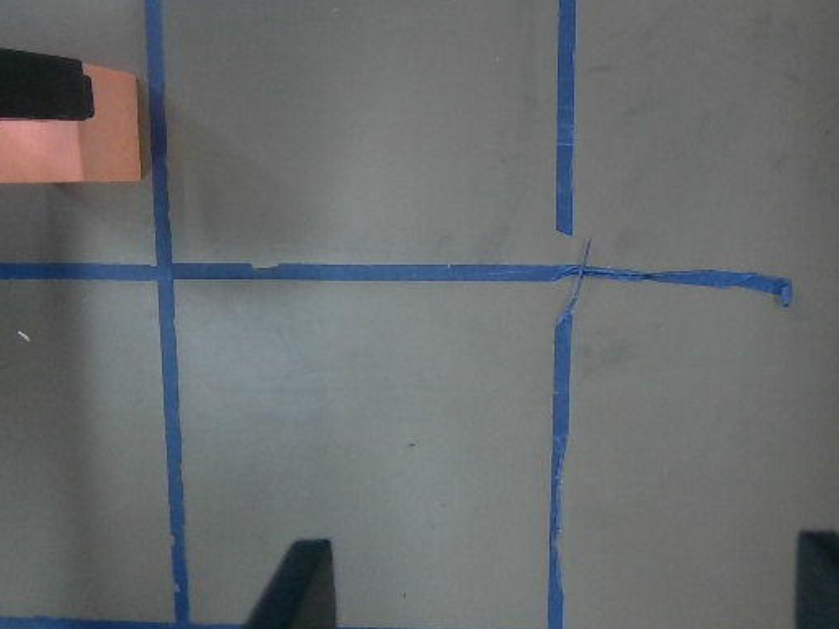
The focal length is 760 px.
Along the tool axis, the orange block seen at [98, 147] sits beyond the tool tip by 11 in.
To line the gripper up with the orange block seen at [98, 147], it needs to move 9 in to the left.
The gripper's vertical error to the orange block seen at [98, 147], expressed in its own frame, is 4 in up.
